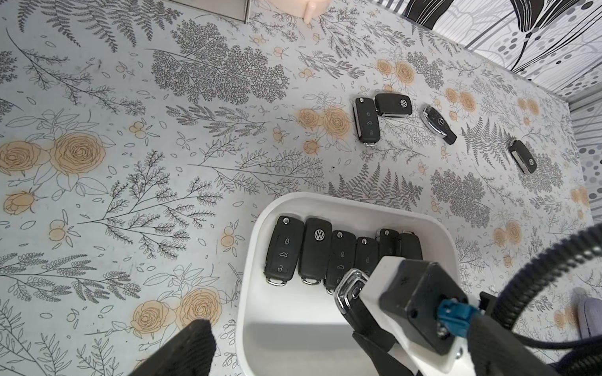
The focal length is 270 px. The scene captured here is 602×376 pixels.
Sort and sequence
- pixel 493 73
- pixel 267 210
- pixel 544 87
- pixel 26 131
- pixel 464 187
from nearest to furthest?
pixel 267 210
pixel 26 131
pixel 464 187
pixel 493 73
pixel 544 87

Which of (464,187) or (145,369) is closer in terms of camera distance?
(145,369)

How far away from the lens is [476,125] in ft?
1.518

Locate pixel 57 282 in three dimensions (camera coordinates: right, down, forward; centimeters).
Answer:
(-20.5, 7.5, 26.1)

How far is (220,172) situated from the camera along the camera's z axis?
31.7 cm

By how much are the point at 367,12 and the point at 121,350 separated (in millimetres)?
530

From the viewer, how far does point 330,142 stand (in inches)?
14.42

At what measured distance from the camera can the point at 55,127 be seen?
0.284 meters

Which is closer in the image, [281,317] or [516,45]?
[281,317]

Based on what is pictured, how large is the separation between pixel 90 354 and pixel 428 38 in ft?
2.036

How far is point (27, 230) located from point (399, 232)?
374 millimetres

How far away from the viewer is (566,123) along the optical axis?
56.5cm

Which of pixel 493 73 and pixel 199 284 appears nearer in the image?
pixel 199 284

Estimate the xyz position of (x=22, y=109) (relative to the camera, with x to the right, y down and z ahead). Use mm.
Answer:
(-253, -69, 281)

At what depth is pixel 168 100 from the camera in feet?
1.044

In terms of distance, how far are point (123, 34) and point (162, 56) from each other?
0.042 m

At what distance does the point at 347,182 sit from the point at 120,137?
25.9 cm

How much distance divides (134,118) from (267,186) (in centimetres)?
15.2

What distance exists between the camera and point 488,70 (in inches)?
20.16

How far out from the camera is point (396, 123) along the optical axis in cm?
40.8

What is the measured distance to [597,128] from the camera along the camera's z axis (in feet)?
1.881

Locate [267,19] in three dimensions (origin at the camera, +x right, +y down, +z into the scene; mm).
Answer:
(-45, -224, 379)

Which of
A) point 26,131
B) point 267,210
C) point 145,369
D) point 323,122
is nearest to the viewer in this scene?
point 145,369
